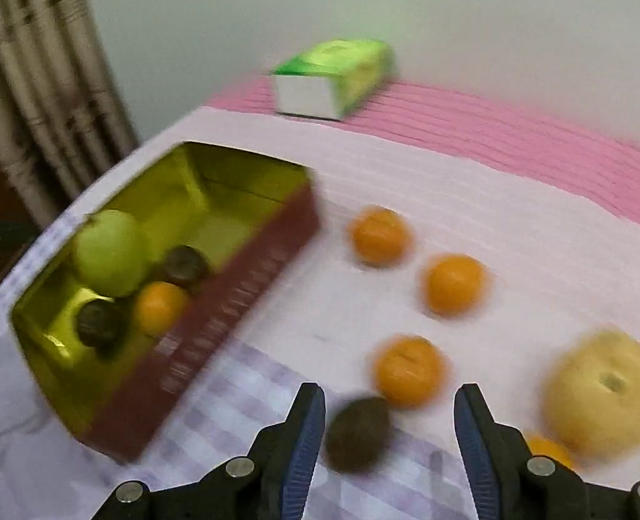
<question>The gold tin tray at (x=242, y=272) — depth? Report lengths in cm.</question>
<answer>About 23.4 cm from the camera.</answer>
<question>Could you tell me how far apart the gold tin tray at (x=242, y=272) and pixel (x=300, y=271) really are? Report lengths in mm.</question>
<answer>roughly 53 mm</answer>
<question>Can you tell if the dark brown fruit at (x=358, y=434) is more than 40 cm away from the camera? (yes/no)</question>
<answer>no</answer>
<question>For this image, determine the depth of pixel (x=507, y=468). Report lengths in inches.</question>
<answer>The camera is 2.6 in from pixel (x=507, y=468).</answer>
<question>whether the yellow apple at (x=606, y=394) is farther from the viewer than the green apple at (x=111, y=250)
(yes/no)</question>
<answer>no</answer>
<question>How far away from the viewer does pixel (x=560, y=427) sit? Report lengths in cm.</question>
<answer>14.2 cm.</answer>
